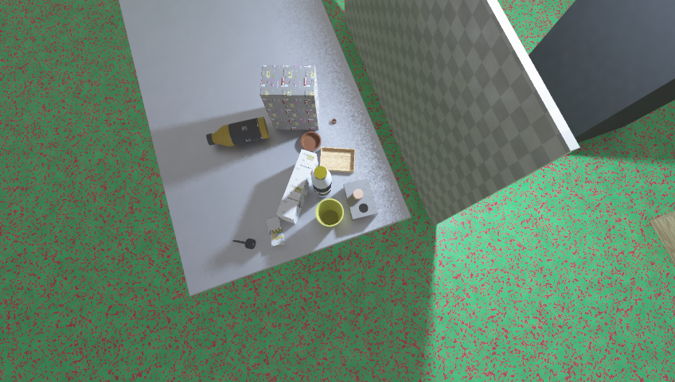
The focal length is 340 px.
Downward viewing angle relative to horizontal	76 deg
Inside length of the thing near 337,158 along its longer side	8.9 cm
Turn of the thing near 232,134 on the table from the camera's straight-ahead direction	76 deg
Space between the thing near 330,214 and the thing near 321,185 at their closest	2.5 cm
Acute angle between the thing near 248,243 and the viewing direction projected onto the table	79 deg
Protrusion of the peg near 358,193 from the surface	1.6 cm
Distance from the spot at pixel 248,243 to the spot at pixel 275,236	7.4 cm
